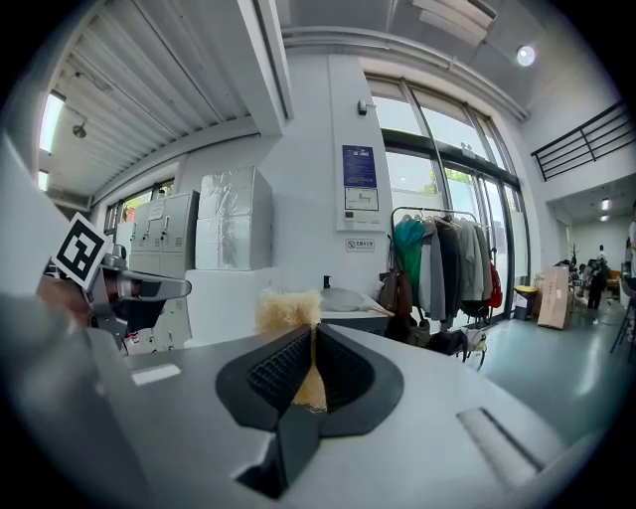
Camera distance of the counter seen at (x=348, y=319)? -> It's 77.5 centimetres away.
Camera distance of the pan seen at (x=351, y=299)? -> It's 98.4 centimetres away.
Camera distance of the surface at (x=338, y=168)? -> It's 126.5 centimetres away.
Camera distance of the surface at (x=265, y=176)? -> It's 130.6 centimetres away.
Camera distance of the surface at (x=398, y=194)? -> It's 157.2 centimetres away.
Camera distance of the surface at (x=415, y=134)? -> It's 150.6 centimetres away.
